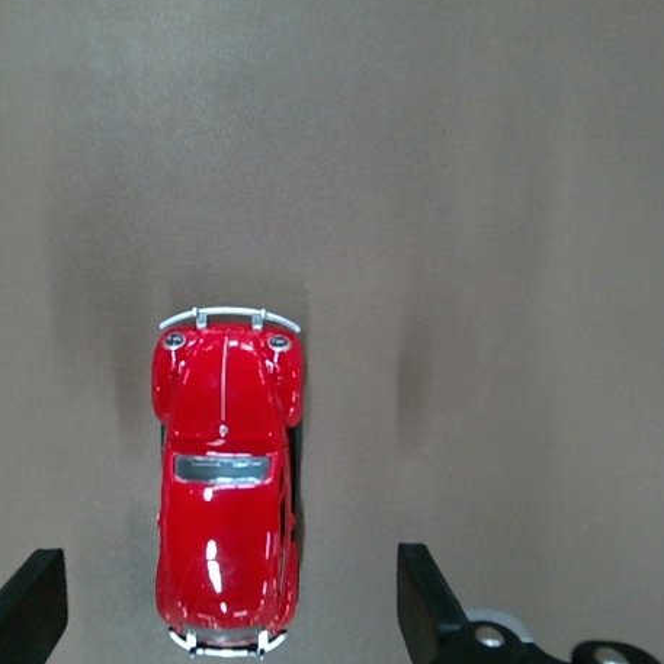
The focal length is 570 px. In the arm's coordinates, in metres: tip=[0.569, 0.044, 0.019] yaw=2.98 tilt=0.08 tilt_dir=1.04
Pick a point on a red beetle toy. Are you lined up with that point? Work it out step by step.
Red beetle toy: pixel (224, 483)
Going straight down, the gripper lands at: (235, 557)
Offset right in the picture ≈ -0.002 m
Offset up in the picture ≈ 0.025 m
Picture right, in the arm's axes = (cos(yaw), sin(yaw)) = (cos(2.98), sin(2.98)) = (-0.987, 0.161)
Picture up, in the arm's axes = (-sin(yaw), cos(yaw)) = (-0.161, -0.987)
Move = offset right * picture right + offset up * picture up = -0.002 * (-0.987, 0.161) + 0.025 * (-0.161, -0.987) = (-0.002, -0.025) m
Goal = tip + move = (0.569, 0.044) + (-0.002, -0.025) = (0.567, 0.019) m
Distance to move = sqrt((-0.002)^2 + (-0.025)^2) = 0.025 m
Lined up (within 0.02 m)? 0.025 >= 0.02, so no
